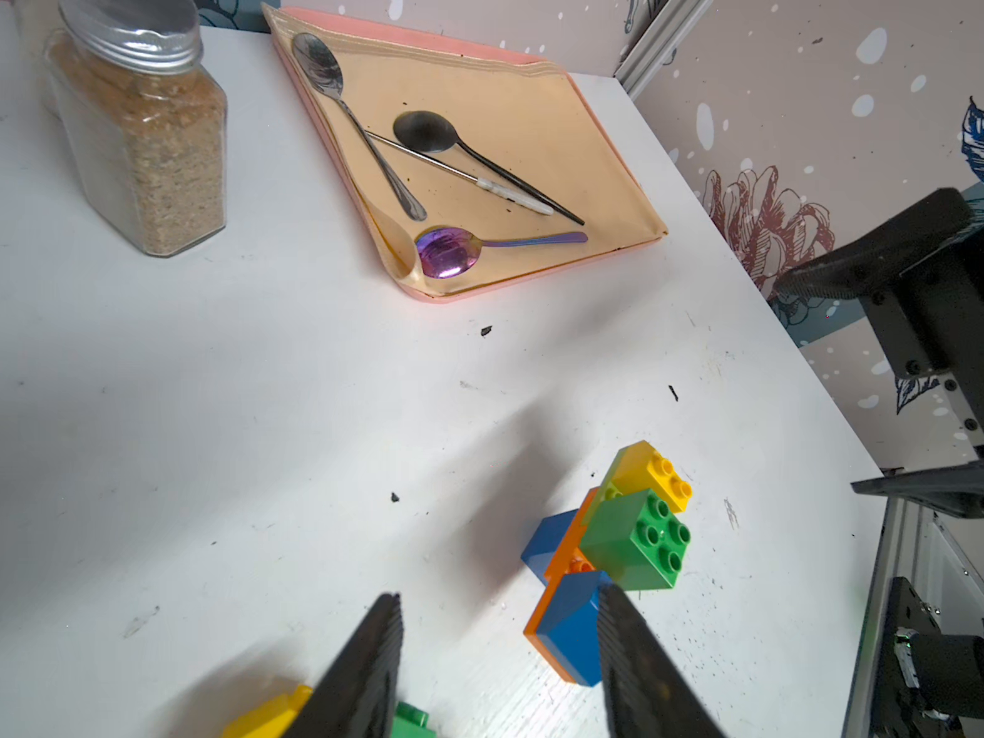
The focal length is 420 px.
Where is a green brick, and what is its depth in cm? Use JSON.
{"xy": [633, 543], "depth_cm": 19.2}
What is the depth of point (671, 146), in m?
0.728
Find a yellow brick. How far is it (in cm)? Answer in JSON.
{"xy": [642, 471], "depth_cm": 22.6}
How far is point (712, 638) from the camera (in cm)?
32.4
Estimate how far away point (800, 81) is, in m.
0.586
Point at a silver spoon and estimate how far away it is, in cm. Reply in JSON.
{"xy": [317, 61], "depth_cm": 32.9}
